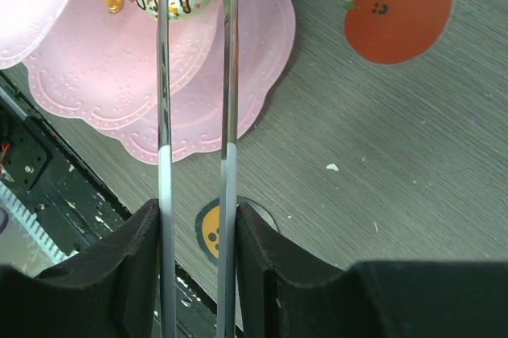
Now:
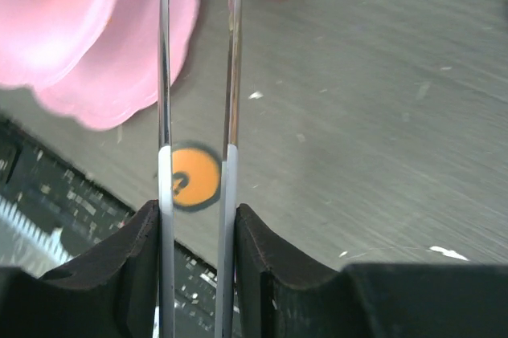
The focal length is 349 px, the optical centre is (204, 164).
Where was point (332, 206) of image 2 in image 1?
hidden
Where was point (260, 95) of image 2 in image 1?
[336, 167]
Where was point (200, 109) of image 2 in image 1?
[263, 166]
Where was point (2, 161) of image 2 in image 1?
[28, 167]
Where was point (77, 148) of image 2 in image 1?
[114, 172]
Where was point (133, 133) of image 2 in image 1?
[181, 172]
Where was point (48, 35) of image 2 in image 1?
[116, 67]
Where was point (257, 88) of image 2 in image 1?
[334, 161]
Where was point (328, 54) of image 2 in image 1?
[428, 143]
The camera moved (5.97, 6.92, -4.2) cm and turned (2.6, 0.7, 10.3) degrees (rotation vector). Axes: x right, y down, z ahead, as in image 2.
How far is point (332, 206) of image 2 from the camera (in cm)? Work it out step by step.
In image 1: hidden, so can't triangulate
Depth by eye: about 34.9 cm
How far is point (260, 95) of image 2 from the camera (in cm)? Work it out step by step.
In image 1: (336, 167)
Lens distortion: small
Without the rotation = (336, 167) rotated by (-2.6, -0.7, -10.3) degrees = (331, 160)
Parallax in x = 331 - 260 = 71 px
Pixels from centre = 331 - 204 = 127 px
Depth = (focal length * move right - pixels from centre * move ahead) / parallax = (349 * 5.97 - 127 * (-4.2)) / 71 = (2083.53 - (-533.4)) / 71 = 2616.93 / 71 = 36.9 cm
